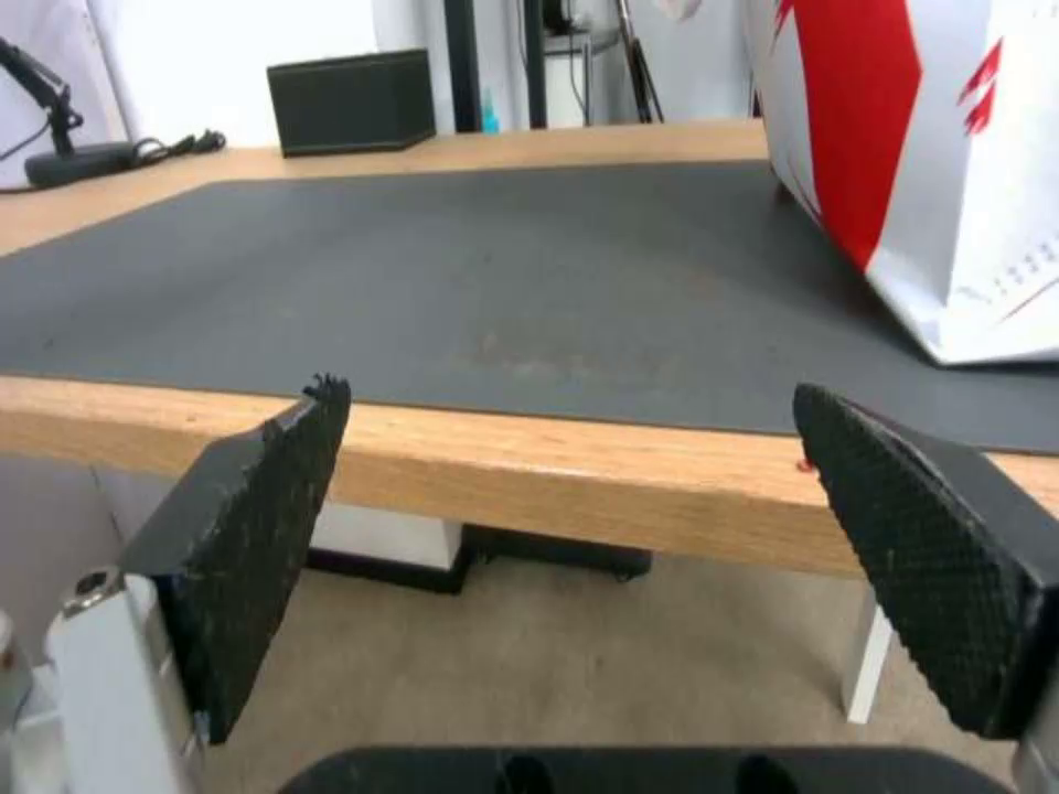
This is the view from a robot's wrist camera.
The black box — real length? I make the black box about 22.4 centimetres.
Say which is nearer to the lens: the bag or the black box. The bag is in front.
